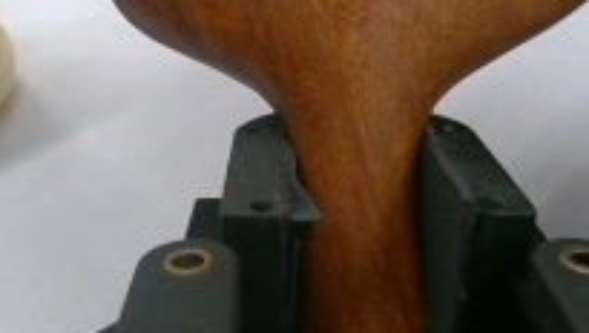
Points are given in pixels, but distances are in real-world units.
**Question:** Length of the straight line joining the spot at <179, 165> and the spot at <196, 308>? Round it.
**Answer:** The distance of the spot at <179, 165> from the spot at <196, 308> is about 0.18 m.

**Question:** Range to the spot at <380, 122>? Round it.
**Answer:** The spot at <380, 122> lies at roughly 0.09 m from the camera.

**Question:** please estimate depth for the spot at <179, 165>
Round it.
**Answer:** Along the camera's viewing axis, the spot at <179, 165> is 0.23 m out.

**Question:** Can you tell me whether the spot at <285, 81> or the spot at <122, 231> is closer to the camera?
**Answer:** Of the spot at <122, 231> and the spot at <285, 81>, the one nearer the lens is the spot at <285, 81>.

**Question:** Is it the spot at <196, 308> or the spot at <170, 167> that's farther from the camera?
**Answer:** Comparing how far the spot at <196, 308> and the spot at <170, 167> are from the camera, the farther is the spot at <170, 167>.

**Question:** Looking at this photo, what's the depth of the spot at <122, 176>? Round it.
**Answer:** From the lens, the spot at <122, 176> is about 0.23 m away.

